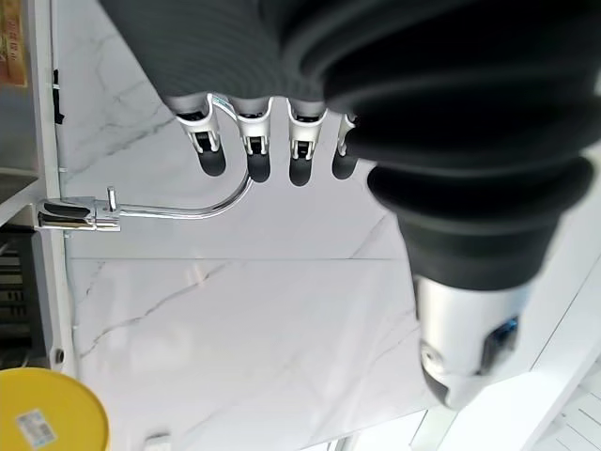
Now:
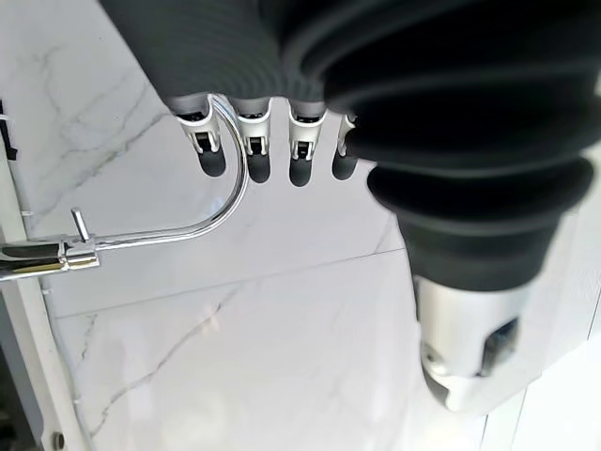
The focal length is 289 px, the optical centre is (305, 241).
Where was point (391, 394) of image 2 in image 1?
[340, 377]
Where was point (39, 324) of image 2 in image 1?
[58, 261]
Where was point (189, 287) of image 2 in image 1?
[185, 254]
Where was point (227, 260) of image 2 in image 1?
[222, 239]
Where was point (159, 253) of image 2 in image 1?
[165, 221]
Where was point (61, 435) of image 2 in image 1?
[62, 352]
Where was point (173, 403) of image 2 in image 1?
[153, 345]
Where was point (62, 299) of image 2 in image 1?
[79, 244]
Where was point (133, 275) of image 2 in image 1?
[141, 236]
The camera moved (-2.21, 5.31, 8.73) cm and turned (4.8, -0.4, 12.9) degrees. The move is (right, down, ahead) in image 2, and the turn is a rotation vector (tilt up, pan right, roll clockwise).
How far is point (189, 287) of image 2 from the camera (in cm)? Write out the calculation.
Same point in image 1: (185, 254)
Lens distortion: small
Without the rotation = (185, 254) rotated by (-4.8, 0.4, -12.9) degrees = (195, 305)
Parallax in y = 305 - 287 = 18 px
Pixels from centre = 305 - 241 = 64 px
Depth = (focal length * move down - pixels from centre * move ahead) / parallax = (289 * 5.31 - 64 * 8.73) / 18 = (1534.59 - 558.72) / 18 = 975.87 / 18 = 54.2 cm
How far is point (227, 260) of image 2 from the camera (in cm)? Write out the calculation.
Same point in image 1: (222, 239)
Lens distortion: small
Without the rotation = (222, 239) rotated by (-4.8, 0.4, -12.9) degrees = (228, 281)
Parallax in y = 281 - 260 = 21 px
Pixels from centre = 281 - 241 = 40 px
Depth = (focal length * move down - pixels from centre * move ahead) / parallax = (289 * 5.31 - 40 * 8.73) / 21 = (1534.59 - 349.2) / 21 = 1185.39 / 21 = 56.4 cm
